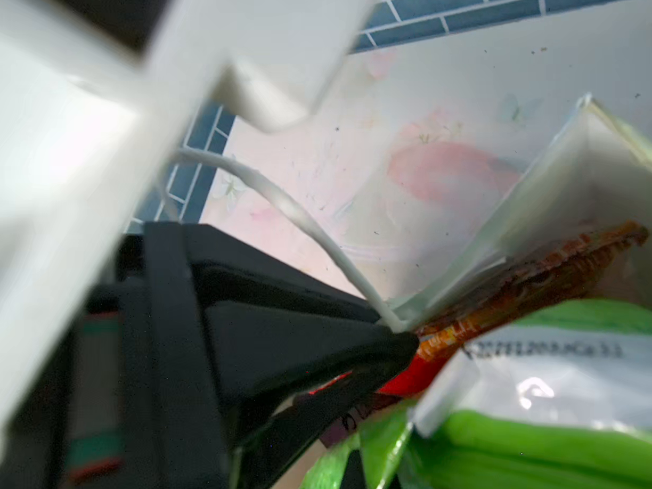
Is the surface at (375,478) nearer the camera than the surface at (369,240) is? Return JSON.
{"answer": true}

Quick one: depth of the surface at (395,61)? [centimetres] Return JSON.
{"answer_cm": 53.7}

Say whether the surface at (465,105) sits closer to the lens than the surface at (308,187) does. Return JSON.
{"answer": true}

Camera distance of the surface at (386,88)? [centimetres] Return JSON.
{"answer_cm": 53.1}

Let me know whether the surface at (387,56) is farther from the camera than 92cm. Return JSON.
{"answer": false}

